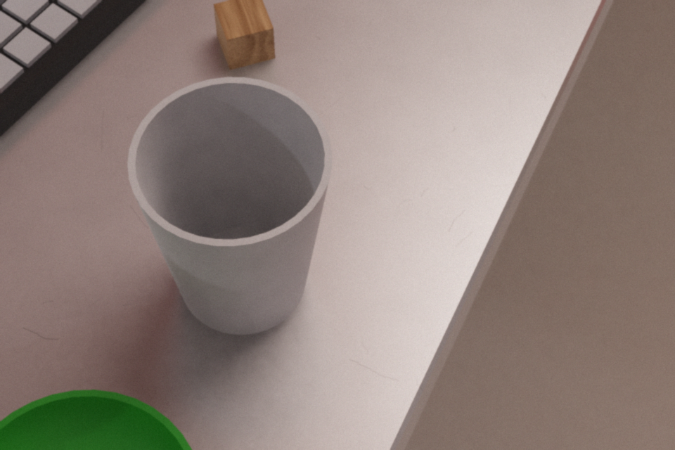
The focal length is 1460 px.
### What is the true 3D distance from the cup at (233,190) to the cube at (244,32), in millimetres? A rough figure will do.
94

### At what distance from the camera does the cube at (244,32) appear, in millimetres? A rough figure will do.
698

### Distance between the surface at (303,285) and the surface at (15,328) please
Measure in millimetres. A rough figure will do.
128

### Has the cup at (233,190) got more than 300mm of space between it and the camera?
Yes.

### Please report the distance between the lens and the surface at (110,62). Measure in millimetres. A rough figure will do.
718

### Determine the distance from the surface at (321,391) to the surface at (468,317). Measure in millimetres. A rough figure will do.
1091

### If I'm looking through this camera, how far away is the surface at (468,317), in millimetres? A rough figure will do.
1703

